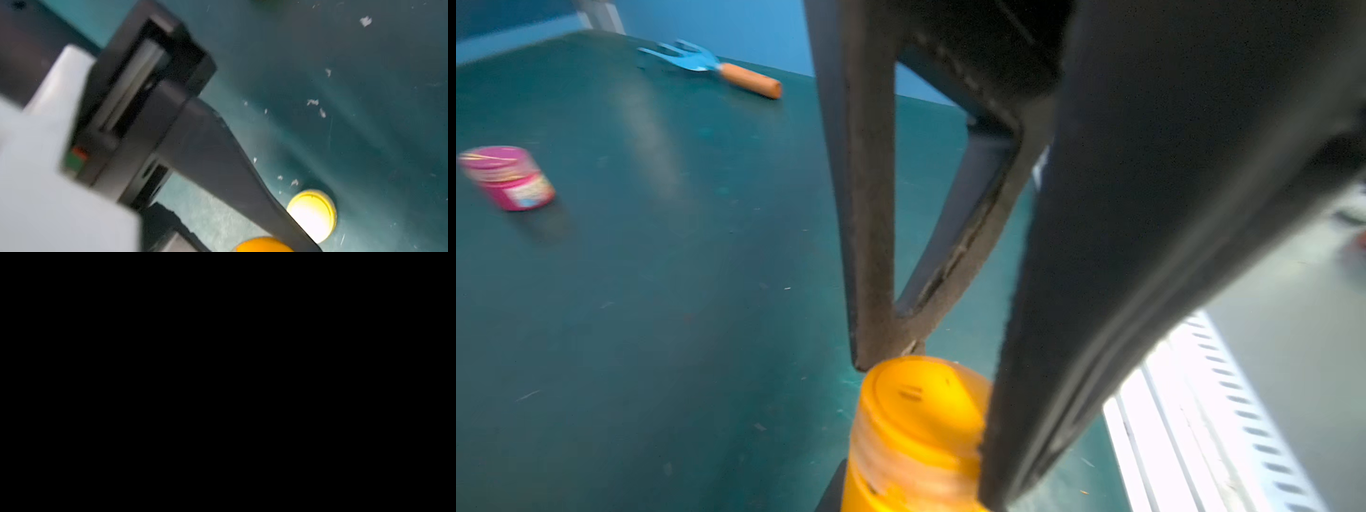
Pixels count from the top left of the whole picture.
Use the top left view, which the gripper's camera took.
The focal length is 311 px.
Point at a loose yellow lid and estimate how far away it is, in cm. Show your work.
Pixel: (313, 213)
Opposite edges: (298, 192), (333, 231)
Size in the image = sqrt((333 - 298)^2 + (231 - 192)^2) = 52 px
Physical size ≈ 3.3 cm
Distance from the camera = focal length * physical size / size in the image = 311 * 3.3 / 52 = 19.7 cm
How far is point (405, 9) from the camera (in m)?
0.199
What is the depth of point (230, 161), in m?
0.099
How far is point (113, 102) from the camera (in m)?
0.089
